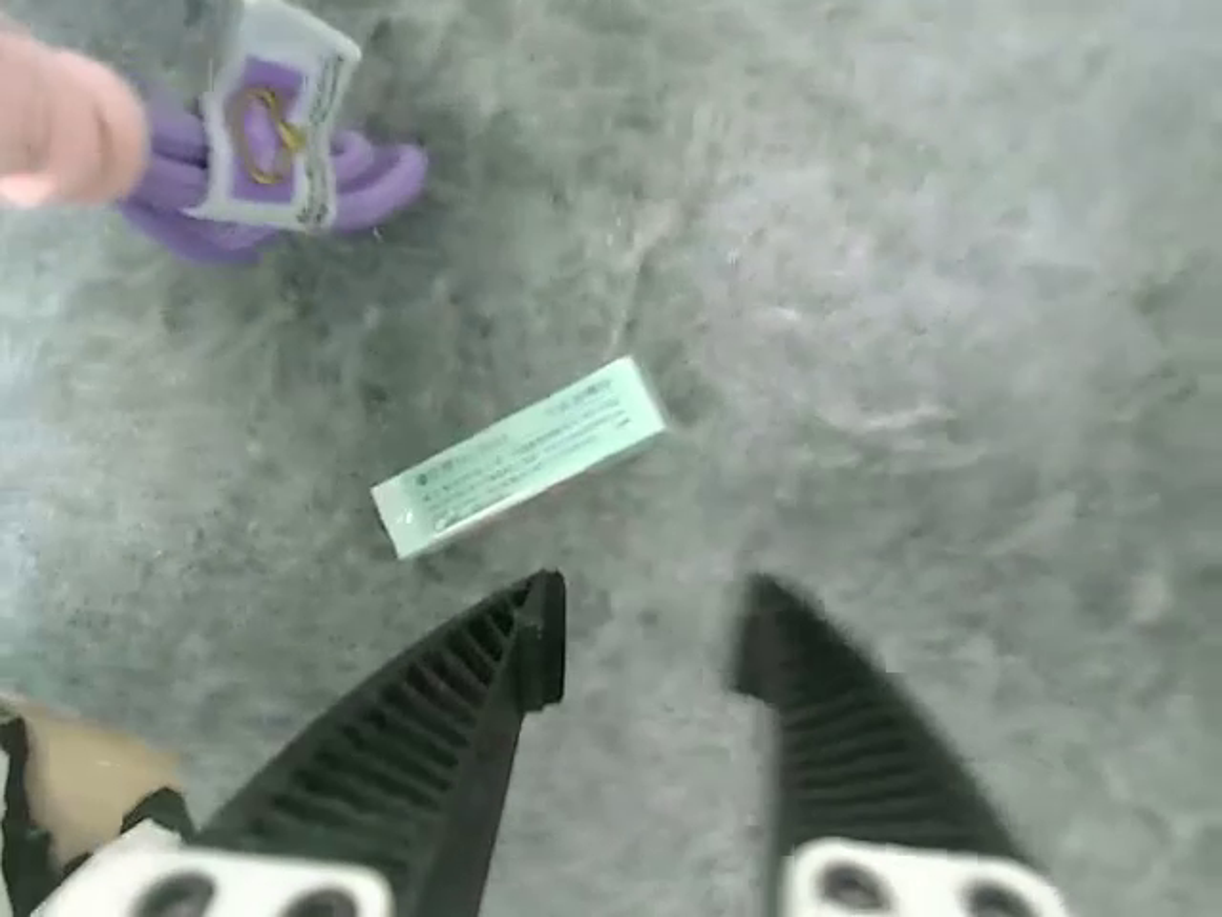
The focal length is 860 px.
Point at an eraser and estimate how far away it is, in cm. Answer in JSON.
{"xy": [514, 478], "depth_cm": 17.7}
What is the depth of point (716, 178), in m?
0.174
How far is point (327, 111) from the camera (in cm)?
15.9
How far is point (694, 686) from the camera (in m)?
0.174
